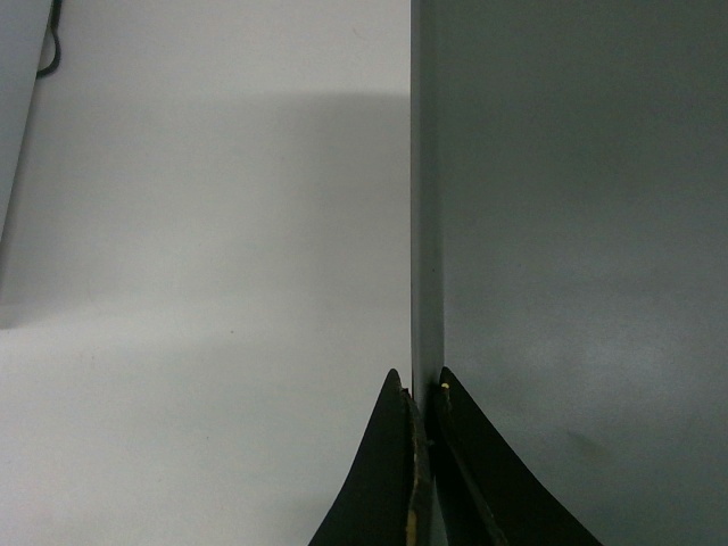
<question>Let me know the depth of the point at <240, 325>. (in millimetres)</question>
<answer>Roughly 238 mm.</answer>
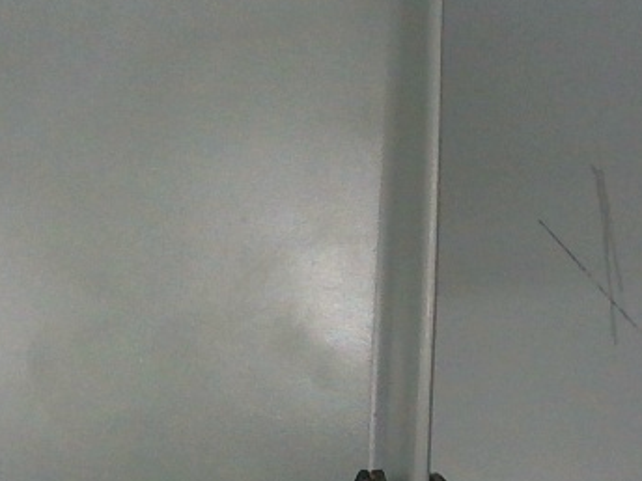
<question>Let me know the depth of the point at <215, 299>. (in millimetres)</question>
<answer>Roughly 118 mm.</answer>
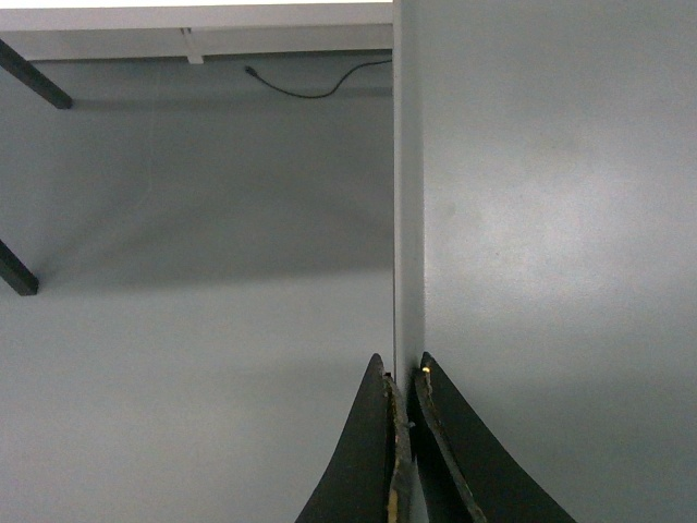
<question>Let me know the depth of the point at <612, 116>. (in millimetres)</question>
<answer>Roughly 123 mm.</answer>
